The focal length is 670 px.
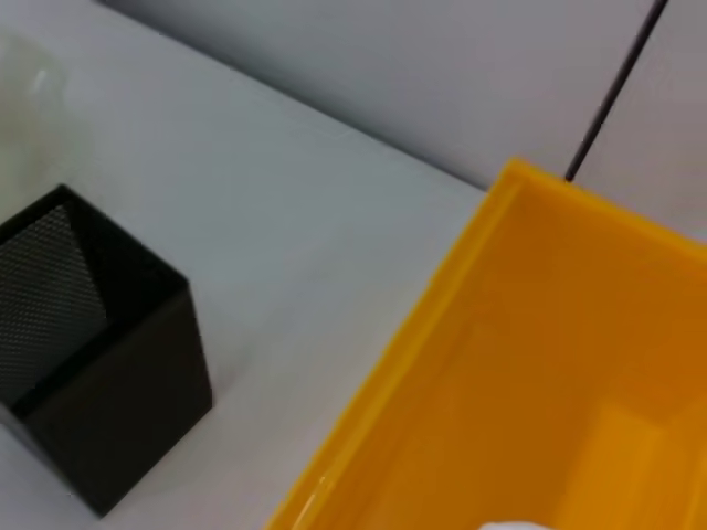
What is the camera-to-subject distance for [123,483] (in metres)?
0.297

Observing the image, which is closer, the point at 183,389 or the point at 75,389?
the point at 75,389

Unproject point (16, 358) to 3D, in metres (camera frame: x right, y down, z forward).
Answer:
(-0.150, 0.040, 0.294)

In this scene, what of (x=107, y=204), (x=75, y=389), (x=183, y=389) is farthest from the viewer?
(x=107, y=204)

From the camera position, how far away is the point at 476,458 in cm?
32.9

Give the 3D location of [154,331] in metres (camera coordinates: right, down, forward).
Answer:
(-0.075, 0.024, 0.242)

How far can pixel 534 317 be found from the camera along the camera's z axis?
0.357 metres

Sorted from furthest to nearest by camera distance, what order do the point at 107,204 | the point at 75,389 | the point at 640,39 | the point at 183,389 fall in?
the point at 107,204, the point at 640,39, the point at 183,389, the point at 75,389

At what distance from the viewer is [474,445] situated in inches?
13.14

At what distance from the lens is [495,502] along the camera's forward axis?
31.8cm

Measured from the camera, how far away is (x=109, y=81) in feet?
1.524

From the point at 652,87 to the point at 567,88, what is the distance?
44 mm

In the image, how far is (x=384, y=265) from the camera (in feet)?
1.298

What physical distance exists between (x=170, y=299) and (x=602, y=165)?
10.65 inches

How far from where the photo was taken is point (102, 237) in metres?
0.270

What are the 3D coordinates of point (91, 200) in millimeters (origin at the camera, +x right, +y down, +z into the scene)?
(-161, -40, 403)

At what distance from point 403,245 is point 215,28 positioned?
0.224 metres

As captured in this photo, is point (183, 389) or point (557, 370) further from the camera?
point (557, 370)

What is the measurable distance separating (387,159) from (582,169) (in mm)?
124

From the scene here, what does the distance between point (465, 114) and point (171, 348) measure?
0.808 ft

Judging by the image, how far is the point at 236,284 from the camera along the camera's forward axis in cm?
37.9

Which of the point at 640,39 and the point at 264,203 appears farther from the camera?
the point at 264,203

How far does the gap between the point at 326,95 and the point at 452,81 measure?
10.6 cm
